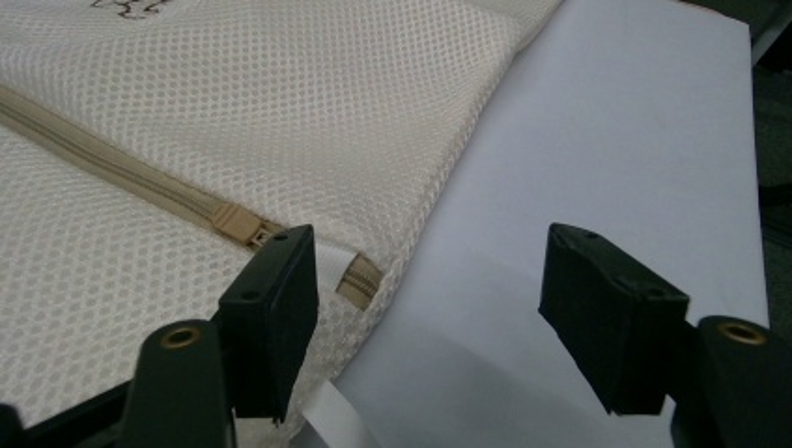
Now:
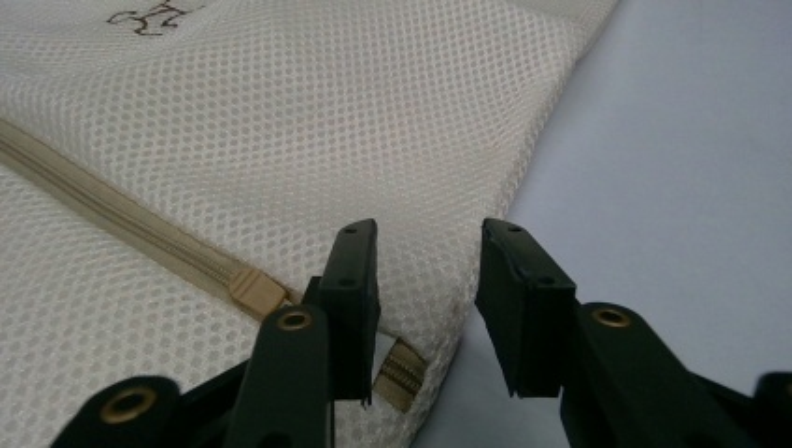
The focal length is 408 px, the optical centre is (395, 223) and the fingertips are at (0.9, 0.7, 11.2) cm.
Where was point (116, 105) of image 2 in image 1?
[107, 69]
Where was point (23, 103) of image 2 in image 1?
[17, 67]
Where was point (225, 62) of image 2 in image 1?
[206, 37]
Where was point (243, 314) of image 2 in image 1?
[224, 240]
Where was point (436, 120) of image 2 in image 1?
[394, 94]
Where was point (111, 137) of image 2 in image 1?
[101, 96]
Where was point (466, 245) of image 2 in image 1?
[416, 186]
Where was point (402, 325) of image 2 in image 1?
[361, 243]
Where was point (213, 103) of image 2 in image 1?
[195, 72]
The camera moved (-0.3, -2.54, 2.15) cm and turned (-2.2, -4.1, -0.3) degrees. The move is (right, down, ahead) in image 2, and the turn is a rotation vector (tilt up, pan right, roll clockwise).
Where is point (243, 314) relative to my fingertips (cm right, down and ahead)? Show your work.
Same point in image 1: (224, 240)
Lens distortion: small
Without the rotation = (224, 240) rotated by (2.2, 4.1, 0.3) degrees = (257, 223)
Disparity in y = 223 - 314 = -91 px
Pixels from centre = 223 - 223 = 0 px
Depth = (focal length · move down - pixels from centre · move ahead) / disparity = (408 · (-2.54) - 0 · 2.15) / (-91) = (-1036.32 - 0) / (-91) = -1036.32 / (-91) = 11.4 cm
Right of the camera = (x - centre x) · depth / focal length = (243 - 395) · 11.4 / 408 = -4.2 cm
Down from the camera = (y - centre y) · depth / focal length = (314 - 223) · 11.4 / 408 = 2.5 cm
From the fingertips = (right, down, depth) - fingertips = (-4.2, 2.5, 11.4) - (0.9, 0.7, 11.2) = (-5.1, 1.8, 0.2) cm
Between the fingers? no
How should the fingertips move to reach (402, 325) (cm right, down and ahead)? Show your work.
Same point in image 1: (361, 243)
Lens distortion: small
Without the rotation = (361, 243) rotated by (2.2, 4.1, 0.3) degrees = (390, 227)
Disparity in y = 227 - 325 = -98 px
Pixels from centre = 227 - 223 = 4 px
Depth = (focal length · move down - pixels from centre · move ahead) / disparity = (408 · (-2.54) - 4 · 2.15) / (-98) = (-1036.32 - 8.6) / (-98) = -1044.92 / (-98) = 10.7 cm
Right of the camera = (x - centre x) · depth / focal length = (402 - 395) · 10.7 / 408 = 0.2 cm
Down from the camera = (y - centre y) · depth / focal length = (325 - 223) · 10.7 / 408 = 2.7 cm
From the fingertips = (right, down, depth) - fingertips = (0.2, 2.7, 10.7) - (0.9, 0.7, 11.2) = (-0.7, 2.0, -0.5) cm
Between the fingers? maybe
